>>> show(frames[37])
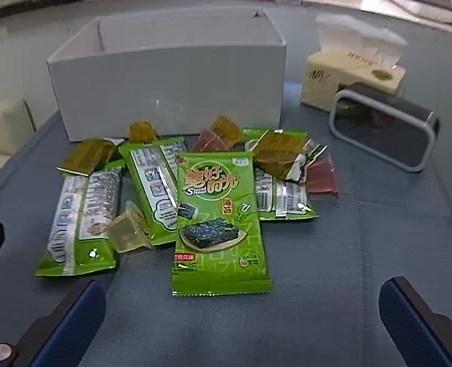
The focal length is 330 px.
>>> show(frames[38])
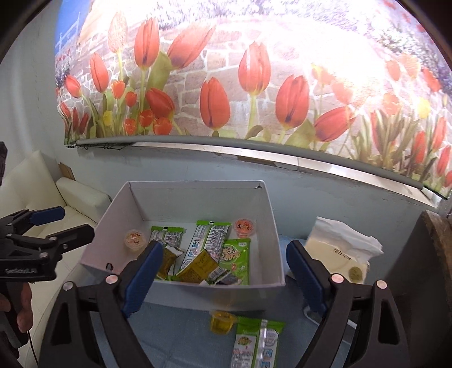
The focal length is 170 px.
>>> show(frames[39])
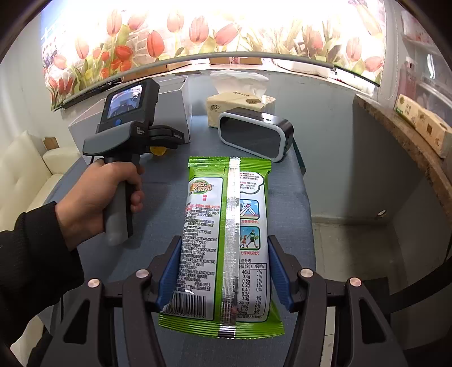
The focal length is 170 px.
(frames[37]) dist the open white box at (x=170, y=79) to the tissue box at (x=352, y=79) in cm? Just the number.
23.5

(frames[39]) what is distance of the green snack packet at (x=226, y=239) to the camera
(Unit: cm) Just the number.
11.4

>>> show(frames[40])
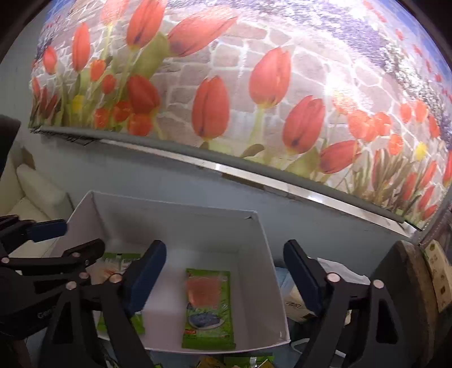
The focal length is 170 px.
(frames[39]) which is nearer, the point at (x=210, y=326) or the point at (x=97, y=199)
point at (x=210, y=326)

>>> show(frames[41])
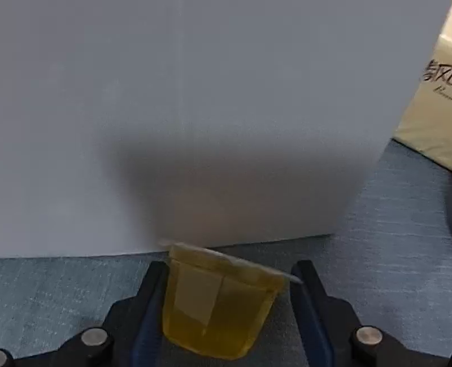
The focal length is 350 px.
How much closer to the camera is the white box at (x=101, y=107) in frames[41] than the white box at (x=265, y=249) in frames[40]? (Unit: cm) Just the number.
14.8

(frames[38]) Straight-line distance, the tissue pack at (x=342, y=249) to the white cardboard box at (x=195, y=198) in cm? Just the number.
28.6

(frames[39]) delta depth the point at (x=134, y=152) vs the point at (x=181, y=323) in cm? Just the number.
9.1

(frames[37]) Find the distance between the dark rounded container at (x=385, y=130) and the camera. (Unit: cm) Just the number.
35.6

